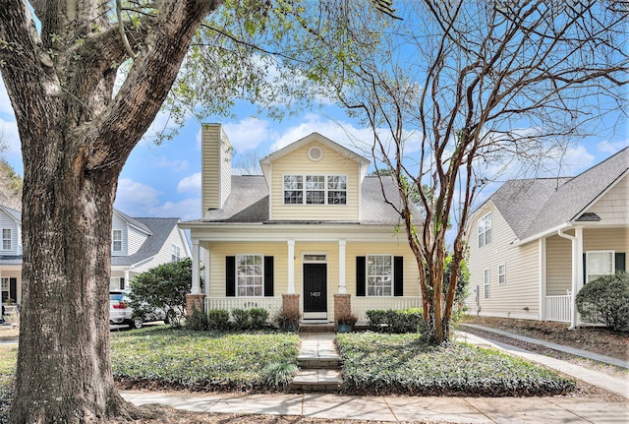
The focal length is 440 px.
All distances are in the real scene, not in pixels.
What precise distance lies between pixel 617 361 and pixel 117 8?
10846mm

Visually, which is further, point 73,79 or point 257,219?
point 257,219

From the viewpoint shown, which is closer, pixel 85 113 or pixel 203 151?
pixel 85 113

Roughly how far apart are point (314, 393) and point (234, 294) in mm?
8690

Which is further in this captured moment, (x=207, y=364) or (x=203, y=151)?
(x=203, y=151)

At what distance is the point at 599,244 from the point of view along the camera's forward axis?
46.9 feet

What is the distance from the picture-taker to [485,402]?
20.1 ft

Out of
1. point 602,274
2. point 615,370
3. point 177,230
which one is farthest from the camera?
point 177,230

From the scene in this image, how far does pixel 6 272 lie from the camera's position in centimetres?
2206

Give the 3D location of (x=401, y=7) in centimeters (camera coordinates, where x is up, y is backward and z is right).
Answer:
(350, -749, 149)

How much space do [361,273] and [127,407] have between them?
10952mm

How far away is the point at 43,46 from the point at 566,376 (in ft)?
29.7

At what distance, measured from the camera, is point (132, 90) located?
4277 millimetres

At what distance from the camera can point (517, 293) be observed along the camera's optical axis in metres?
17.5

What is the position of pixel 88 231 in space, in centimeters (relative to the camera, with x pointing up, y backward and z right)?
(-21, -461, -237)

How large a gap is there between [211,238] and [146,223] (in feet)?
50.3

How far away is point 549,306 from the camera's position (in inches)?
582

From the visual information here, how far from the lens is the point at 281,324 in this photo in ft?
43.9

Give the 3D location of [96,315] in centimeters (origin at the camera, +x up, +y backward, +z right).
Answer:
(-110, -466, -231)

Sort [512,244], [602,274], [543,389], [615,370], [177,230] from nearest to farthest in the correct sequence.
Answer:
1. [543,389]
2. [615,370]
3. [602,274]
4. [512,244]
5. [177,230]

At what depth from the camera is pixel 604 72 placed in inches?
241

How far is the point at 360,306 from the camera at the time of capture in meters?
13.9

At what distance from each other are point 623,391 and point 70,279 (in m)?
7.84
